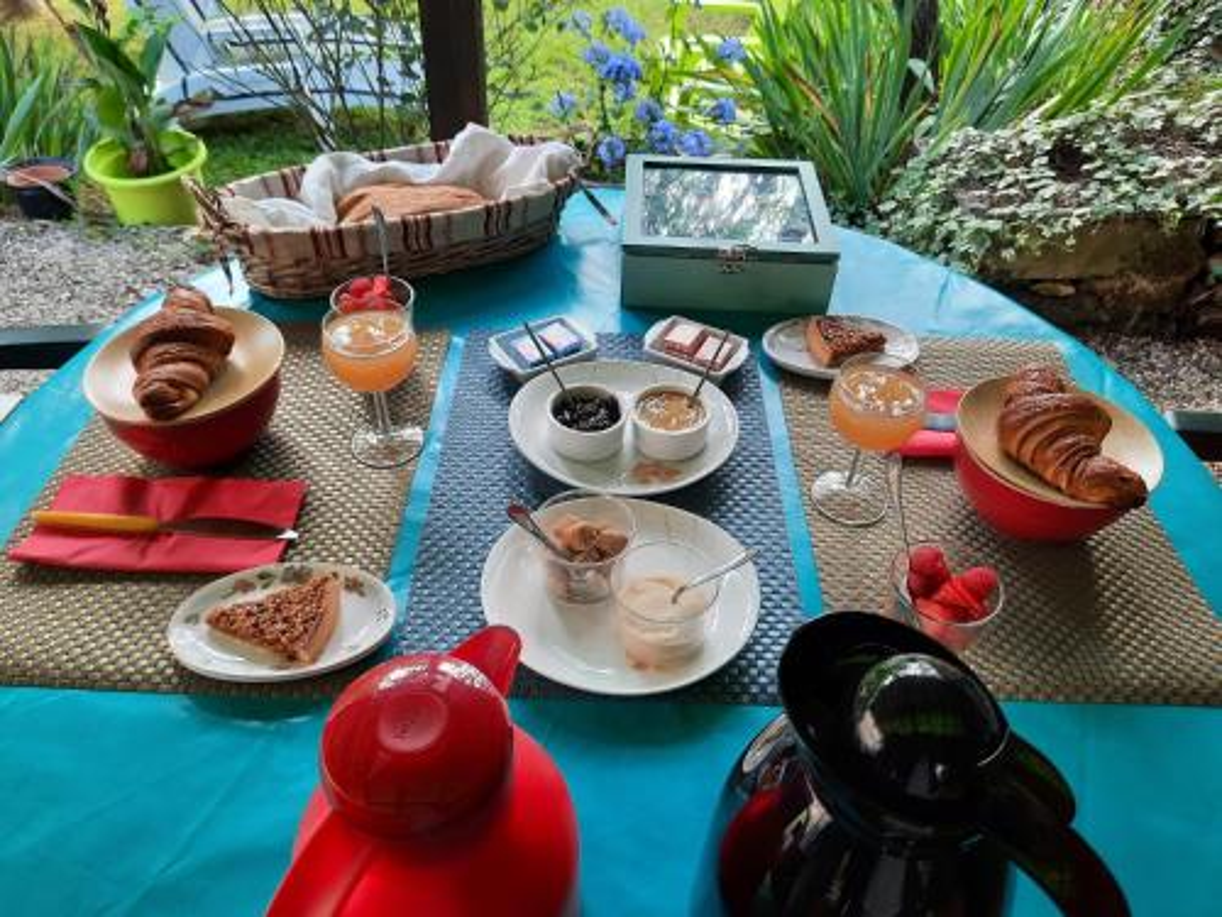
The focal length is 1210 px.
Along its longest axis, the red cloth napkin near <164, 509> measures 24.3cm.
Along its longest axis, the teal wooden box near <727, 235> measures 22.8cm.
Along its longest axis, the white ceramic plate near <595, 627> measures 20.9cm.
